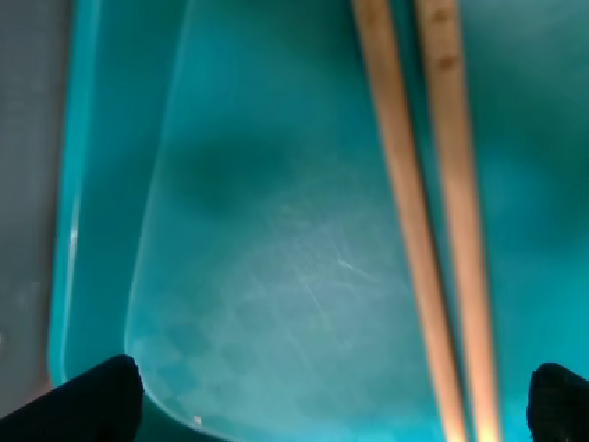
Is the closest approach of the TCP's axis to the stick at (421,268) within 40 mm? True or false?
true
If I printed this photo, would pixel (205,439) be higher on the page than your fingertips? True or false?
false
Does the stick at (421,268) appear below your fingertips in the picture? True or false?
false
